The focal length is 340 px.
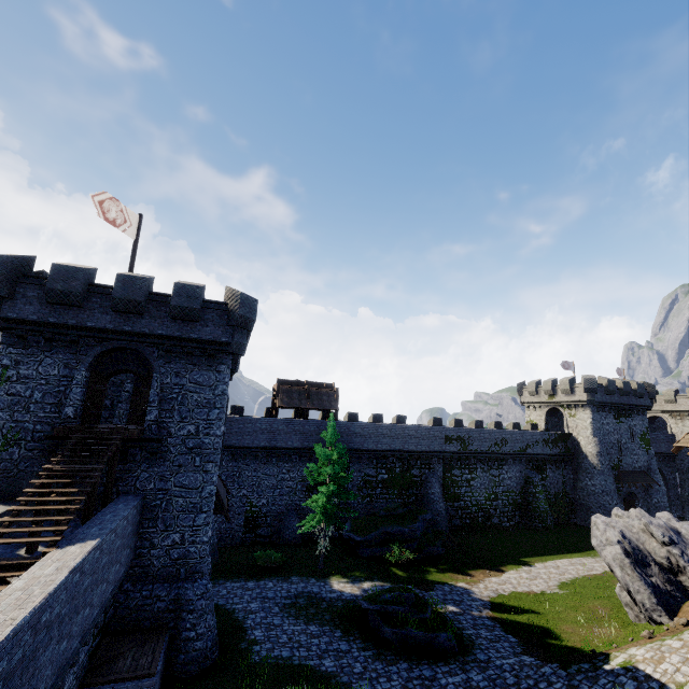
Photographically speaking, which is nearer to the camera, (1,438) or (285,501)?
(1,438)

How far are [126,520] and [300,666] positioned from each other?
9722 millimetres

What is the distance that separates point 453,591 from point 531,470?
23297 mm

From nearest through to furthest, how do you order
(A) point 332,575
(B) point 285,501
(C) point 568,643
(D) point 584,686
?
(D) point 584,686, (C) point 568,643, (A) point 332,575, (B) point 285,501

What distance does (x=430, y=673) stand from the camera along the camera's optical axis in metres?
14.6

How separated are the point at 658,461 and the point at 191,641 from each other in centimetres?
5990

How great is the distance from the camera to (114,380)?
2334cm

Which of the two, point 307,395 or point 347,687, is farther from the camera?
point 307,395

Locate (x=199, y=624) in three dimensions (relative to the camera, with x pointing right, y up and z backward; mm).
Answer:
(-6331, -12262, -15062)

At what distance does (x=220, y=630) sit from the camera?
17125 mm

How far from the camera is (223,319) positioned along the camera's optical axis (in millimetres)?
18109

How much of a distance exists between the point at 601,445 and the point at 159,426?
1800 inches

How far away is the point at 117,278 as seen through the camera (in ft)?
53.7

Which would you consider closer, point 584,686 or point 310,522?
point 584,686

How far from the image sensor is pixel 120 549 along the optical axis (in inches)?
501

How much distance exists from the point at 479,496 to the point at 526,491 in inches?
251

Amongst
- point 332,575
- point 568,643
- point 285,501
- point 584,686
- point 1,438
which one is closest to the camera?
point 584,686

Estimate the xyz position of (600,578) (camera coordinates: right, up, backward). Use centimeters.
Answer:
(1845, -1690, -2486)

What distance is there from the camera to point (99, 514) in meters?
12.7

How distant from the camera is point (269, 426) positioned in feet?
103

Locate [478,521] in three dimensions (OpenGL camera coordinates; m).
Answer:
(14.41, -19.04, -37.03)

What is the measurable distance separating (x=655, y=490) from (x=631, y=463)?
13.2 ft

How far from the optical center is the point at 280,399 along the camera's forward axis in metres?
32.8
